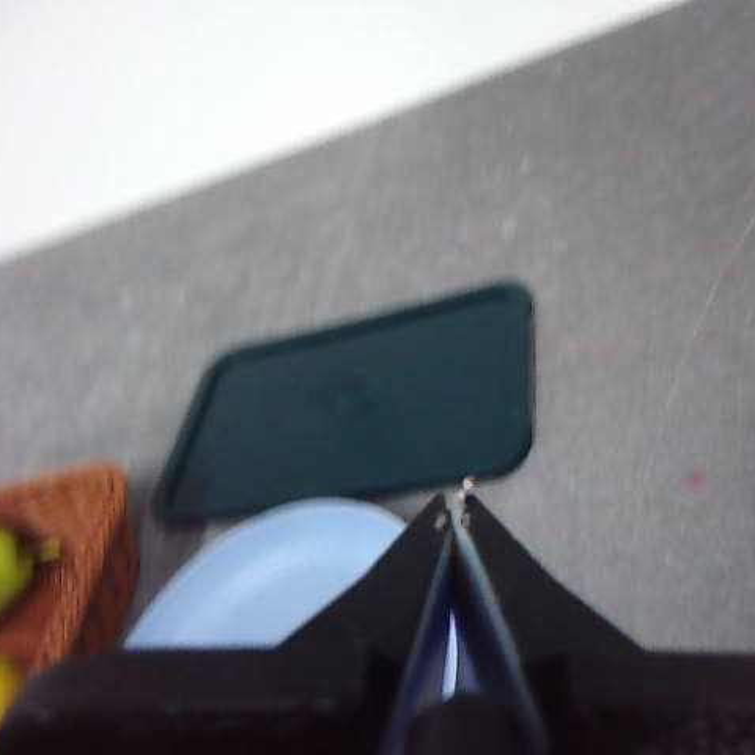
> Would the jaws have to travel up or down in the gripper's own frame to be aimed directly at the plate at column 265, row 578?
The gripper should go down.
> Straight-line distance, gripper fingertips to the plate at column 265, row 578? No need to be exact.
It measures 32 centimeters.
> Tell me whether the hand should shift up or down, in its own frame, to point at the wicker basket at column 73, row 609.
The gripper should go down.
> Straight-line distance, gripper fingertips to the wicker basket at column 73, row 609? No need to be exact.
It measures 34 centimeters.
